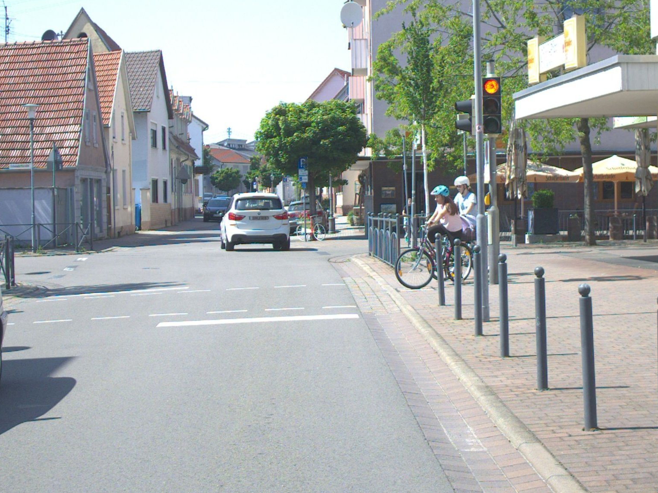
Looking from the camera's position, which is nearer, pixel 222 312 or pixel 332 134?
pixel 222 312

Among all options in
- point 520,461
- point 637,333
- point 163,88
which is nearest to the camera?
point 520,461

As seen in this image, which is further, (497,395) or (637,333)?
(637,333)

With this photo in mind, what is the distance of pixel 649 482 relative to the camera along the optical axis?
7.71 metres

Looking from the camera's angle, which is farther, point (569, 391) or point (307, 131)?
point (307, 131)

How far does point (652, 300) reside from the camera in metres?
17.6

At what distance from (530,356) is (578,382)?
167 cm

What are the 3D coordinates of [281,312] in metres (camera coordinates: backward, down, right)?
(-18.71, 0.83, -0.60)

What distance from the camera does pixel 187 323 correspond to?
17683 millimetres

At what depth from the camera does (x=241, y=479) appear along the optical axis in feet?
26.3

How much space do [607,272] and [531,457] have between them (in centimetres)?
1457

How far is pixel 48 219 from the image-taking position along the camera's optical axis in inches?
1908

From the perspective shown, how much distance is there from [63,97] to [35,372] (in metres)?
42.2

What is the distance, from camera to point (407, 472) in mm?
8260

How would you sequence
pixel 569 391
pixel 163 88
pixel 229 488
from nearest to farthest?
1. pixel 229 488
2. pixel 569 391
3. pixel 163 88

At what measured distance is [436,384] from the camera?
39.6ft

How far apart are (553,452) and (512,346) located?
500 cm

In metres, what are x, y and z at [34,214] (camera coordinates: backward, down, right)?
(-48.77, -1.05, -9.76)

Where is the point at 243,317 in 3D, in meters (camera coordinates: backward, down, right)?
(-18.21, 0.87, -1.06)

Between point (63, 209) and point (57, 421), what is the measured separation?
127ft

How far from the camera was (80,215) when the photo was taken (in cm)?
5114

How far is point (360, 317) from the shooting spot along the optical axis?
17.7 metres

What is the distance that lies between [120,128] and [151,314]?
41.3m
